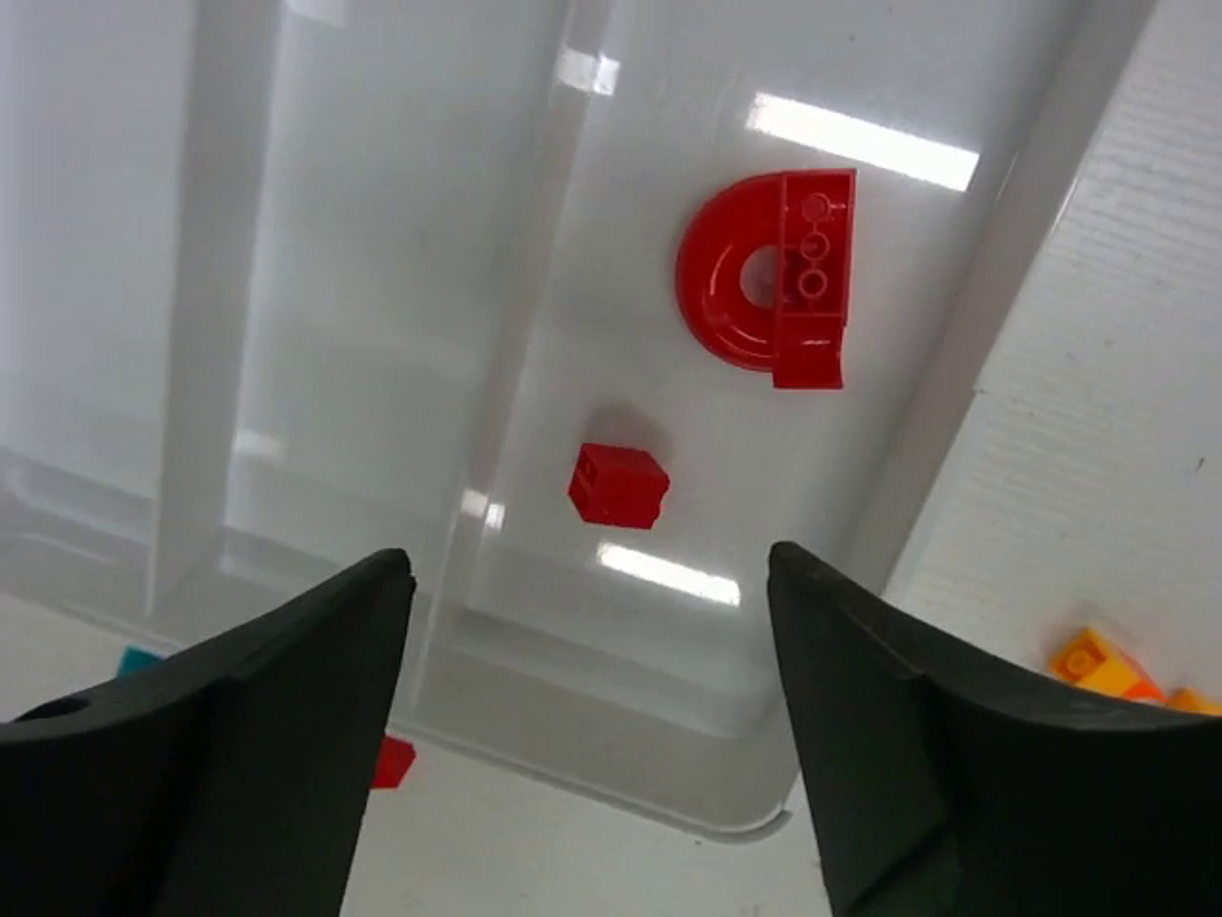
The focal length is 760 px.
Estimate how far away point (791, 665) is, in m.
0.132
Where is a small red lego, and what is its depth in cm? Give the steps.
Position in the image: (617, 488)
Edges: (572, 480), (665, 492)
Apparent span = sqrt((665 - 572)^2 + (492 - 480)^2) = 94 px
Physical span ≈ 2.5 cm
Distance from the camera = focal length * physical span / apparent span = 760 * 2.5 / 94 = 20.2 cm
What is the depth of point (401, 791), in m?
0.271
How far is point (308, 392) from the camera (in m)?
0.216
